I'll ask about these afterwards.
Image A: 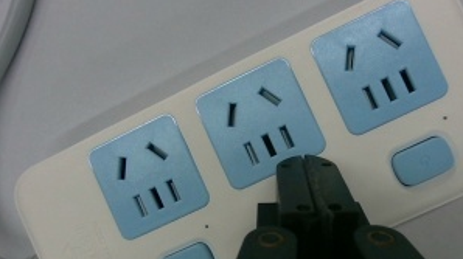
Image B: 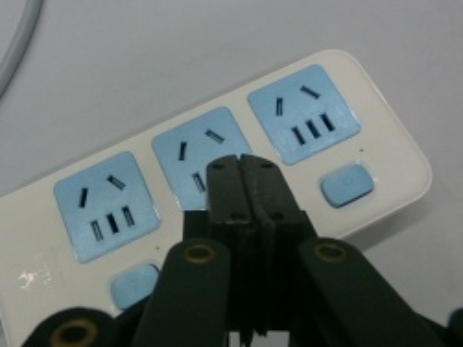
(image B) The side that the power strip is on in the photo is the left.
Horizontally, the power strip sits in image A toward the right.
